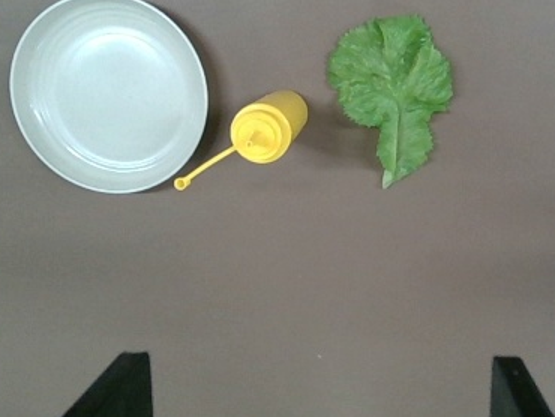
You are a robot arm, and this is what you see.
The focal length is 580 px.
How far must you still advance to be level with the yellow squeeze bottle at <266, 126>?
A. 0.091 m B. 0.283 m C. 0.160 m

B. 0.283 m

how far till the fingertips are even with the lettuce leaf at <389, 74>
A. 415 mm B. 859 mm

A. 415 mm

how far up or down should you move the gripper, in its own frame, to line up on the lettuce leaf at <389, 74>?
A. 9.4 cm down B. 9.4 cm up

B. 9.4 cm up

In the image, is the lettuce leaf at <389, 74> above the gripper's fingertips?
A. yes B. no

A. yes

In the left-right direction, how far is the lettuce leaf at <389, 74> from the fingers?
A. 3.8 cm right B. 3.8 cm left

A. 3.8 cm right

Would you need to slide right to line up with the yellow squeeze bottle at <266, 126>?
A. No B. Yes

A. No

